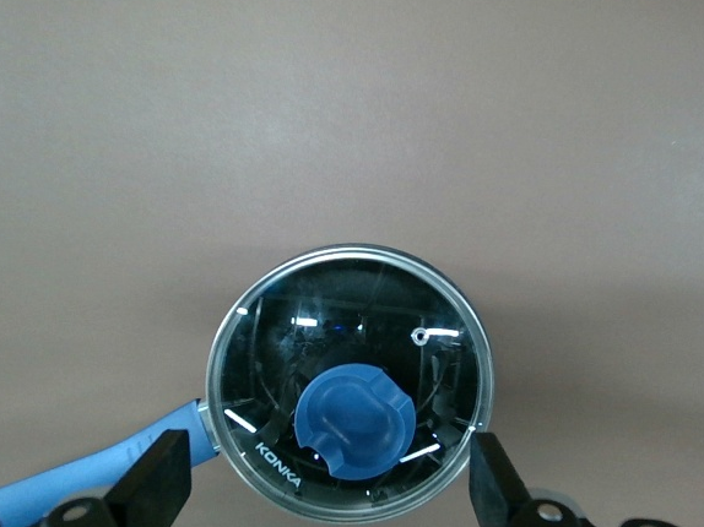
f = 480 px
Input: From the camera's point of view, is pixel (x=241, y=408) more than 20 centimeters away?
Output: Yes
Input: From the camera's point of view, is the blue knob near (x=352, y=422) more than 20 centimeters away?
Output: Yes
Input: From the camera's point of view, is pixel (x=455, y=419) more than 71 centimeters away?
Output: No
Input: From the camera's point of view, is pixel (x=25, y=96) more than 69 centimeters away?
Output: No
